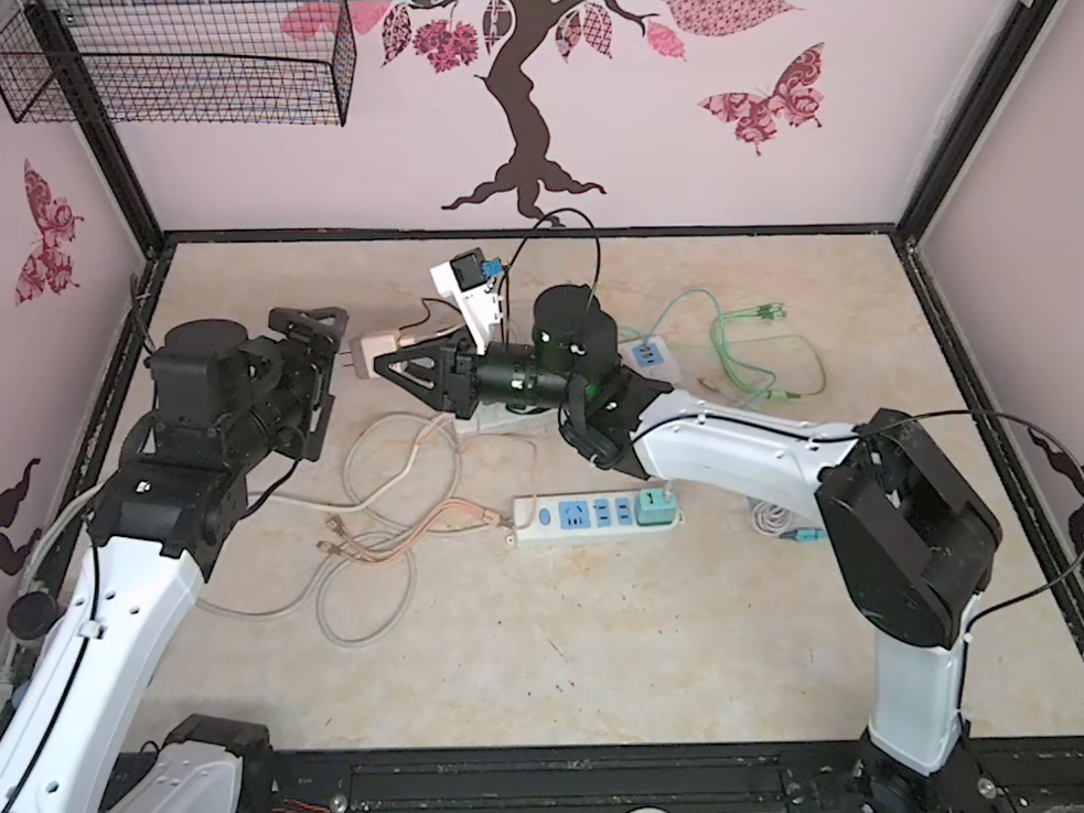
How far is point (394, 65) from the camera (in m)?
1.06
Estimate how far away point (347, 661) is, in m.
0.84
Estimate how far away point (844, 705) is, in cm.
81.0
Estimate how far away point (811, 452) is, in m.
0.54
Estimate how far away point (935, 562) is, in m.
0.51
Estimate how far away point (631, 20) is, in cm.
102.6
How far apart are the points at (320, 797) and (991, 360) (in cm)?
101.5
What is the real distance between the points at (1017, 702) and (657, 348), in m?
0.53
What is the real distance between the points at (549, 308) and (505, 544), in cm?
36.5
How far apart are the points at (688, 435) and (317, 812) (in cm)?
49.4
